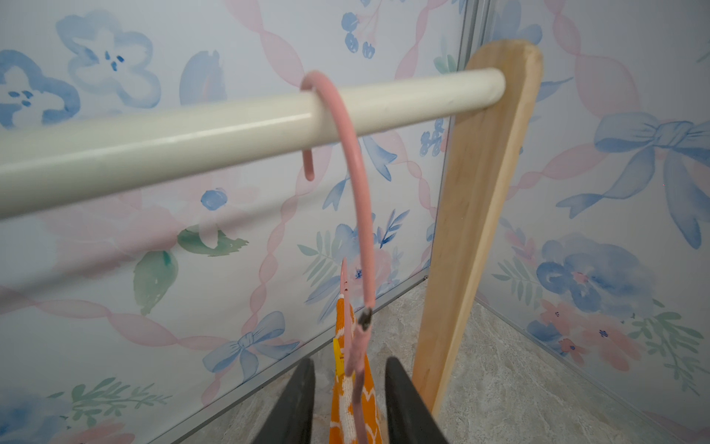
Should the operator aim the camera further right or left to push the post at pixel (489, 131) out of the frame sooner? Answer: left
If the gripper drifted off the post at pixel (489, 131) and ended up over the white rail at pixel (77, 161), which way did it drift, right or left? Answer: left
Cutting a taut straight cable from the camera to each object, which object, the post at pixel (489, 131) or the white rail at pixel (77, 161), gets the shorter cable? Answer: the white rail
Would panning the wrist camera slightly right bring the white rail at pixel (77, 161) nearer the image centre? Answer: no
